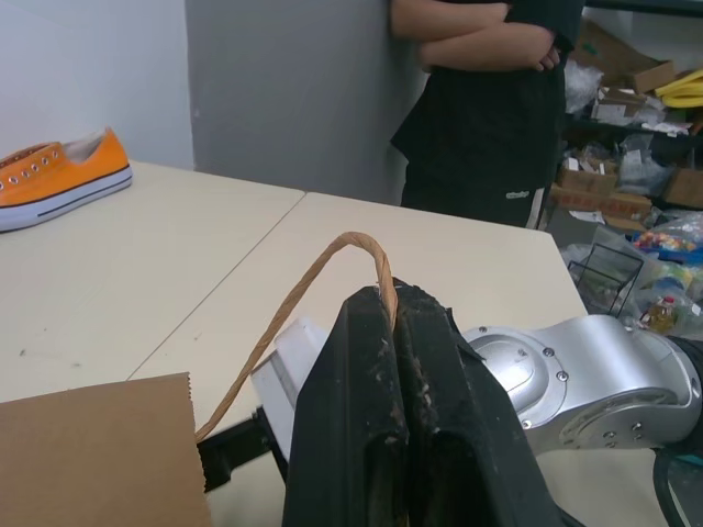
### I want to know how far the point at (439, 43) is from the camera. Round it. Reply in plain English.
That's 0.90 m.

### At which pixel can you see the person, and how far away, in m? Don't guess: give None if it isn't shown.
(483, 100), 0.92 m

